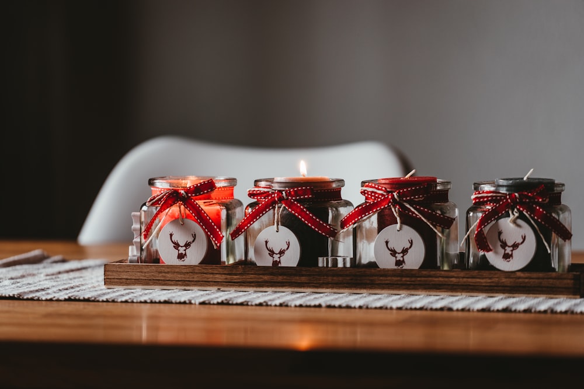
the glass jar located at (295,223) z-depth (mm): 699
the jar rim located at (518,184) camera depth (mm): 666
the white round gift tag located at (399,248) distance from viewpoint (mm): 681
